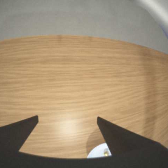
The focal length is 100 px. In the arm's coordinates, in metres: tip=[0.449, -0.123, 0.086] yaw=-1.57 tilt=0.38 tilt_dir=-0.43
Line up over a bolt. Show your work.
Bolt: at (106, 153)
Going straight down, the gripper lands at: (62, 118)
Error right in the picture: about 0.134 m
Error up in the picture: about -0.121 m
Picture right, in the arm's axes = (cos(yaw), sin(yaw)) = (cos(-1.57), sin(-1.57)) = (0.001, -1.000)
Picture up, in the arm's axes = (-sin(yaw), cos(yaw)) = (1.000, 0.001)
Move = error right * picture right + error up * picture up = 0.134 * (0.001, -1.000) + (-0.121) * (1.000, 0.001) = (-0.121, -0.134) m
New position = tip + move = (0.449, -0.123) + (-0.121, -0.134) = (0.328, -0.257) m
Length of the move = sqrt((-0.121)^2 + (-0.134)^2) = 0.181 m
Lined up to begin with (within 0.02 m)? 0.181 >= 0.02, so no
